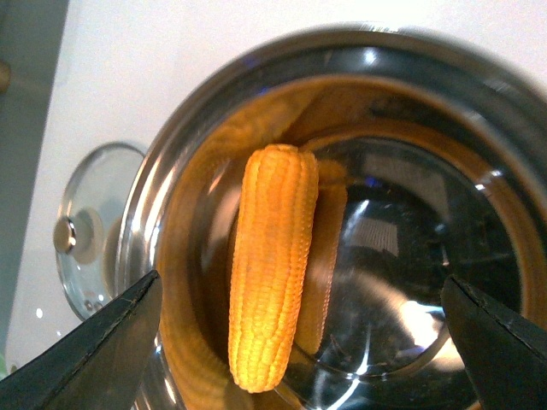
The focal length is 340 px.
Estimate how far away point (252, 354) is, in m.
0.215
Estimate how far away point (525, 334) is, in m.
0.074
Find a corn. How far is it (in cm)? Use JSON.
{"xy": [279, 188], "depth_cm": 20.5}
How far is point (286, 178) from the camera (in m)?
0.204
